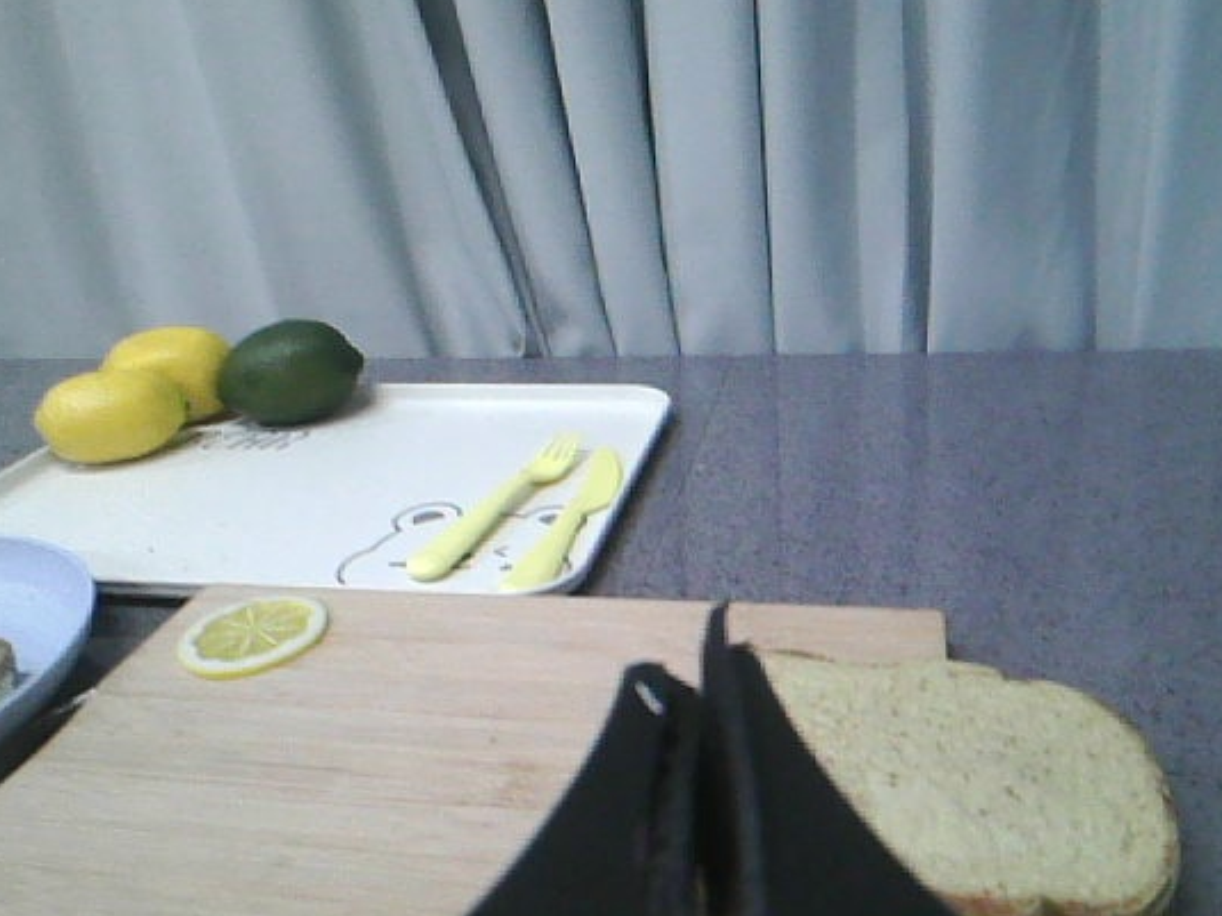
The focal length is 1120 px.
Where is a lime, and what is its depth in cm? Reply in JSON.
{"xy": [293, 371], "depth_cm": 70.5}
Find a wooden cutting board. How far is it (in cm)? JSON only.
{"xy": [261, 839], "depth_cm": 36.0}
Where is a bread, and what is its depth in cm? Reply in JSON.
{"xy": [1008, 791], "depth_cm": 33.1}
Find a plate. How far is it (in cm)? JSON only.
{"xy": [23, 592], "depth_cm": 52.9}
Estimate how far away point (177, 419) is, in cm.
70.7
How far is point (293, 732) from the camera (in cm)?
40.9
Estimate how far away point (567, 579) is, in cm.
50.2
